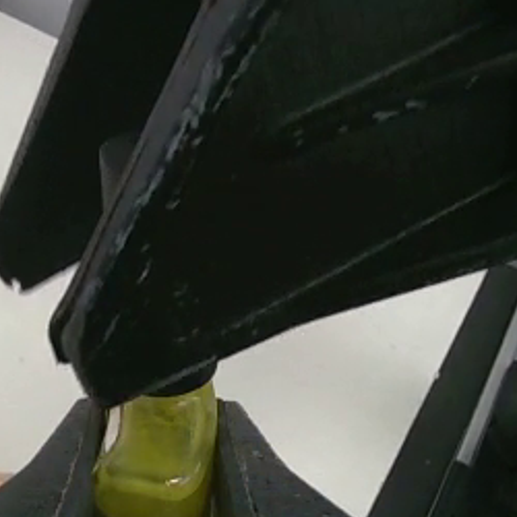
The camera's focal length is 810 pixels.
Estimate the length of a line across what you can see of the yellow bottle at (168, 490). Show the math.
Physical size: about 1.4 cm
Edges: (95, 486), (210, 493)
Apparent size = sqrt((210 - 95)^2 + (493 - 486)^2) = 115 px
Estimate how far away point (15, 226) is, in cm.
13.0
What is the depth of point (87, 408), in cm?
13.3
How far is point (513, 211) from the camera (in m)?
0.104
